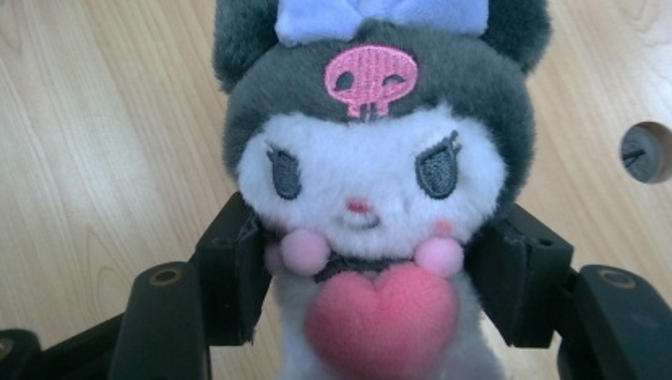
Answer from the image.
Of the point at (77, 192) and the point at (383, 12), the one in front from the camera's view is the point at (383, 12).
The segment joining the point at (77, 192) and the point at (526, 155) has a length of 291 mm.
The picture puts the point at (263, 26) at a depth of 73 mm.
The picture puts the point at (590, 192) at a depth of 271 mm.
